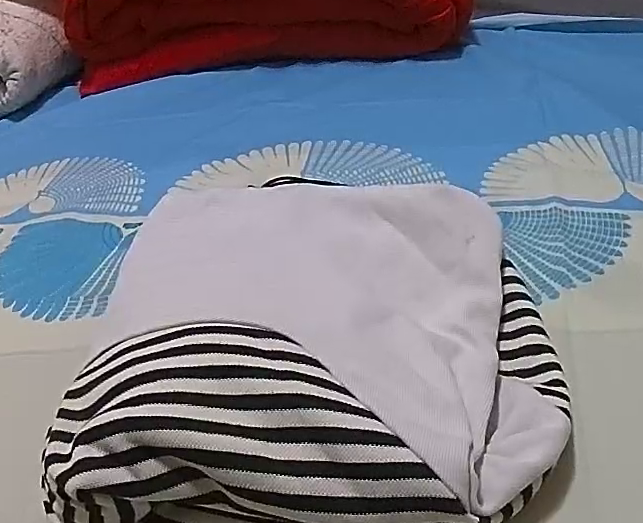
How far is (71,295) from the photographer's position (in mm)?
600

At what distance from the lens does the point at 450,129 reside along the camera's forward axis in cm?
79.2

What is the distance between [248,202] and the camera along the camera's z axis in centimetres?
49.9

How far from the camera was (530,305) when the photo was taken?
457 mm

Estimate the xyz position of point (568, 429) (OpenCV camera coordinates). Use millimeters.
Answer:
(123, 83, 353)

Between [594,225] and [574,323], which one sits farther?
[594,225]

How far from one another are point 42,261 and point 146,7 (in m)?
0.507

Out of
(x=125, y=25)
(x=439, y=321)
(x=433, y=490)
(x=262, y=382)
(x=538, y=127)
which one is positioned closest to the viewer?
(x=433, y=490)

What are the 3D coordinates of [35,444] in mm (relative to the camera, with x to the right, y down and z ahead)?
(-189, 108, 449)

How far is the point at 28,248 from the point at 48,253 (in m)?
0.034

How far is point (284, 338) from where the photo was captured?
0.376 metres

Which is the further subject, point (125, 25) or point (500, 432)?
point (125, 25)

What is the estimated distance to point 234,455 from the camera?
0.329 m

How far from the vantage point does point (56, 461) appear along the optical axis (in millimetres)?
354

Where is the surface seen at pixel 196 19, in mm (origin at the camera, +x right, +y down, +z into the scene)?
(-189, -348, 1027)

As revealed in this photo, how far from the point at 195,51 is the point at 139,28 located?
0.308 ft

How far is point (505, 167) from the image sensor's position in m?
0.695

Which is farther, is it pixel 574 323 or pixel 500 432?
pixel 574 323

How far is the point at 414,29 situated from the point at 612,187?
0.462 m

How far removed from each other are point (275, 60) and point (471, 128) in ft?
1.287

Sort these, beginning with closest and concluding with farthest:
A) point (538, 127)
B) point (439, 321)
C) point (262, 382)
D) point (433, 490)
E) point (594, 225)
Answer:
point (433, 490), point (262, 382), point (439, 321), point (594, 225), point (538, 127)

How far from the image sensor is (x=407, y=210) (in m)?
0.480

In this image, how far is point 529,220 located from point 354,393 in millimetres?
313
